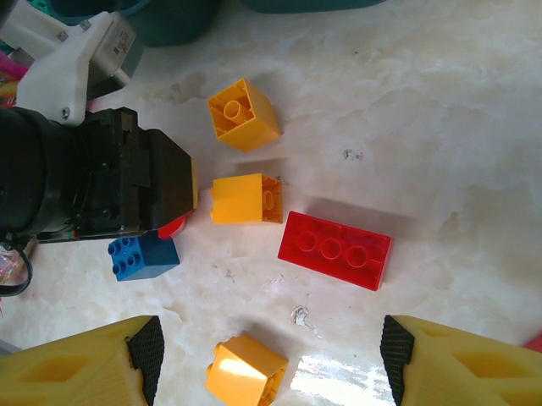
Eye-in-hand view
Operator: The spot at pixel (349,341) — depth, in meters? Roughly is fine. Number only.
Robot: 0.21
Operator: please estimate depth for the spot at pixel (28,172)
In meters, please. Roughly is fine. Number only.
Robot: 0.14
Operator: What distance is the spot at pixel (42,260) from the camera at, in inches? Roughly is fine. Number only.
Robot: 14
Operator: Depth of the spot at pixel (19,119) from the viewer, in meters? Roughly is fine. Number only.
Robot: 0.14
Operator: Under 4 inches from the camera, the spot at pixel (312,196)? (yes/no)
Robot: No.
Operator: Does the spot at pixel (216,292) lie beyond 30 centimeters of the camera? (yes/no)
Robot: No.
